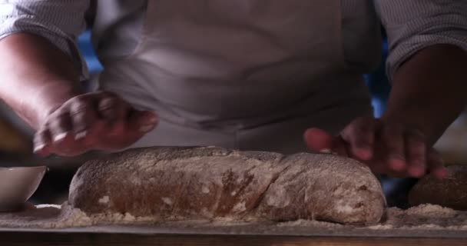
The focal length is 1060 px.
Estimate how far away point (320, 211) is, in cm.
110.0
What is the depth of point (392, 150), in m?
1.105
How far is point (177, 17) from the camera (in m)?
1.494
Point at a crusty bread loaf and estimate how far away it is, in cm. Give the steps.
Location: (228, 187)
Opposite edges: (71, 182), (380, 191)
Apparent size = √((380 − 71)² + (191 − 182)²) = 309 px
Physical size ≈ 33.0 cm
Distance from the camera = focal length × physical size ÷ apparent size = 1060 × 33.0 ÷ 309 = 113.2 cm
